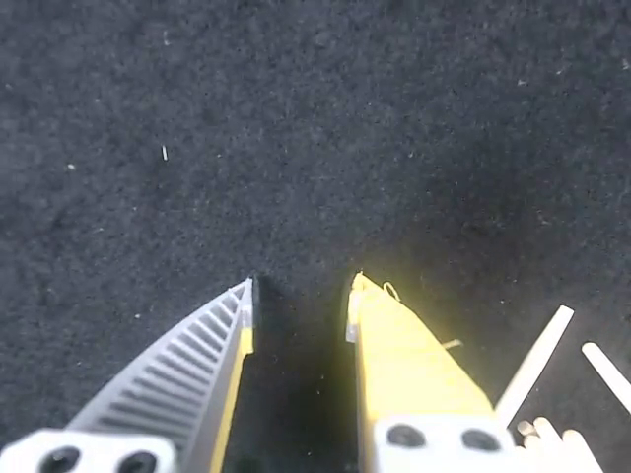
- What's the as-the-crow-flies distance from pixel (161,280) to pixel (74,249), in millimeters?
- Somewhere around 24 mm.
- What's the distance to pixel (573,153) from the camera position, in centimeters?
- I'd say 13.2 cm.
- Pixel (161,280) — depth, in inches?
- 4.6 in.
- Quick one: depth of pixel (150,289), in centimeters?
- About 11.6 cm from the camera.
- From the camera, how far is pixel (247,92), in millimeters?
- 117 mm, roughly.
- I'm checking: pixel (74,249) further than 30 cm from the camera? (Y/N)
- N.
